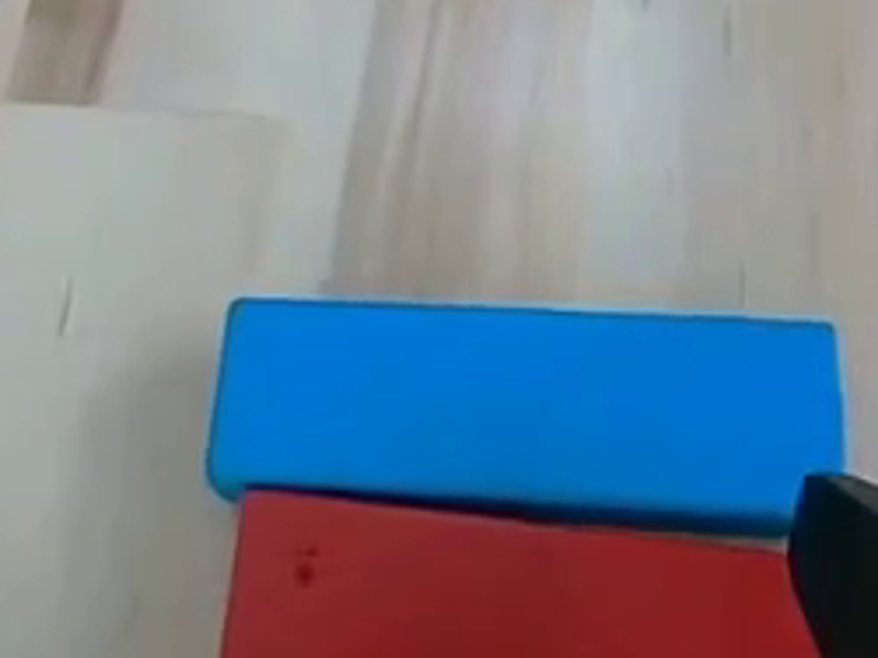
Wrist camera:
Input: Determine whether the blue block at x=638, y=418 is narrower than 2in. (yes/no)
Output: yes
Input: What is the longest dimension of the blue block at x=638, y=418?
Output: 2.9in
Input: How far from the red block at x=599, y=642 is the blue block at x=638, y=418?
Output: 1.0in
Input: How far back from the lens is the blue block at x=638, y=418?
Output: 5.3in
